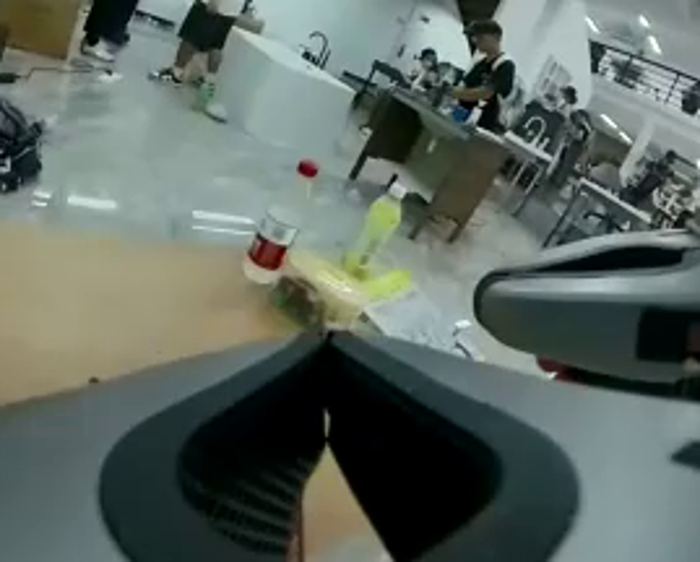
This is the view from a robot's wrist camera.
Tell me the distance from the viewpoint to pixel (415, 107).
2322 millimeters

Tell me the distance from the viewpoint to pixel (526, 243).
3654 millimeters

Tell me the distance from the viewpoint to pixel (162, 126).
2029 millimeters

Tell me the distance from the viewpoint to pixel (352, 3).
4273 millimeters

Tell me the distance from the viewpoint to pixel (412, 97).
2383 millimeters

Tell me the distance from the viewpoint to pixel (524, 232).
3900 millimeters

